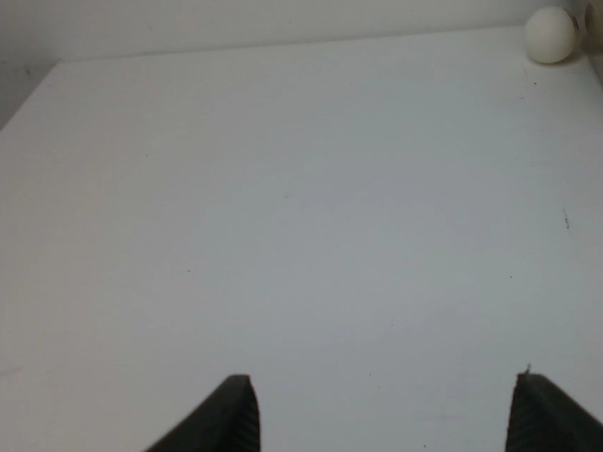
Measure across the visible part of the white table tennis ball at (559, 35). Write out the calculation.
True size ≈ 3.7 cm
Opposite edges: (524, 35), (578, 35)
Size in pixels = 578 − 524 = 54 px
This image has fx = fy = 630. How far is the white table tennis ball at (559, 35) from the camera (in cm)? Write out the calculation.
Depth = focal length × true size / size in pixels = 630 × 3.7 / 54 = 43.2 cm
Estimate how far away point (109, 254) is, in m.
0.350
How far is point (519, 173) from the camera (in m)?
0.377
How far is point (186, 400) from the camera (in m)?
0.277
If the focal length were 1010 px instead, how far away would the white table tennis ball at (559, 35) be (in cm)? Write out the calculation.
Depth = focal length × true size / size in pixels = 1010 × 3.7 / 54 = 69.2 cm
